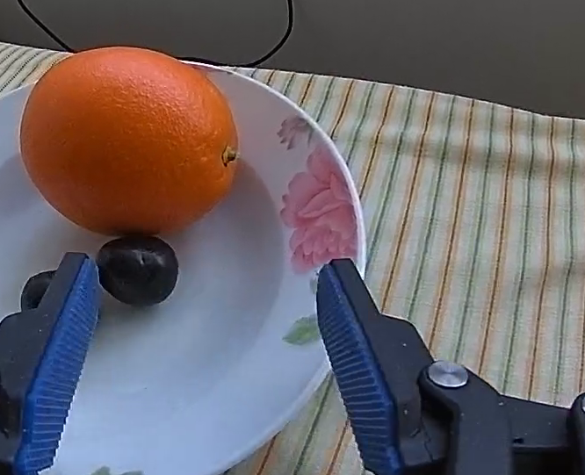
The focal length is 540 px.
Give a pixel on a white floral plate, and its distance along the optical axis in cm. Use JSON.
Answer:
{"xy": [200, 395], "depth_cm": 14.6}

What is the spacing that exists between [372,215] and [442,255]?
0.100 feet

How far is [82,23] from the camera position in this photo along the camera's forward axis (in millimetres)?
490

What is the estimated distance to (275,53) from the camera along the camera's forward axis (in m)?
0.47

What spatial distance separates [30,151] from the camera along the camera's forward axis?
6.32 inches

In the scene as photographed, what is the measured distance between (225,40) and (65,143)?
349mm

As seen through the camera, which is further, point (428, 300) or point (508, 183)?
point (508, 183)

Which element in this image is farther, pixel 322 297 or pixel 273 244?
pixel 273 244

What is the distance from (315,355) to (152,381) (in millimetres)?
54

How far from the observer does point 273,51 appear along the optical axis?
46.1cm

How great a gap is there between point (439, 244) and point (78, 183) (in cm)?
12.5

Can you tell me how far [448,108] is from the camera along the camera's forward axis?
0.23 meters

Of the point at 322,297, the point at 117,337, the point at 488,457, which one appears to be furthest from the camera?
the point at 117,337

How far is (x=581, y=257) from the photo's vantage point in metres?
0.18

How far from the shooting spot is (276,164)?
0.19 m

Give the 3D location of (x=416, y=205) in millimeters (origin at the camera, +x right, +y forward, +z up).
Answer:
(47, 202, 11)

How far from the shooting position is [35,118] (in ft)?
0.52

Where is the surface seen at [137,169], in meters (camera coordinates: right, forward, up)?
(-0.045, 0.152, 0.019)
